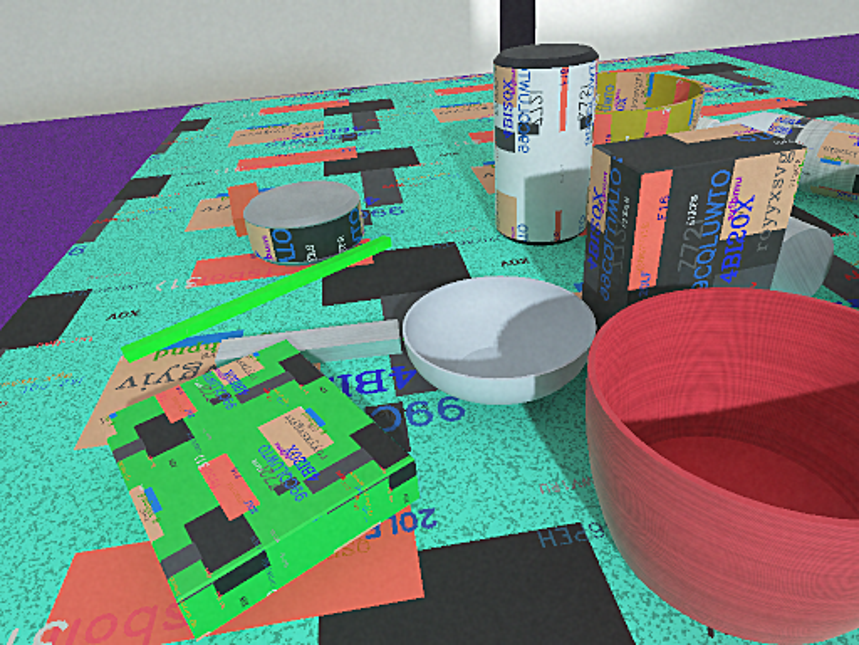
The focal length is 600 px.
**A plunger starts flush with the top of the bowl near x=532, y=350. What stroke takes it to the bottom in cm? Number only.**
2.9

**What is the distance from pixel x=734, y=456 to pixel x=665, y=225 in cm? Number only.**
9.7

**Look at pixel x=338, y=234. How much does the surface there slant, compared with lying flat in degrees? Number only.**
90

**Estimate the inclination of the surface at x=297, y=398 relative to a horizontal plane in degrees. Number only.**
0

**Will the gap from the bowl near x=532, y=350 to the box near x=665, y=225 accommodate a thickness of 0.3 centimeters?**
Yep

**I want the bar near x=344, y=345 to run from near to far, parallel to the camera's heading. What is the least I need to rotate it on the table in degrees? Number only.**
87

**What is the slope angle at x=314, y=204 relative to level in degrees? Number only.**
0

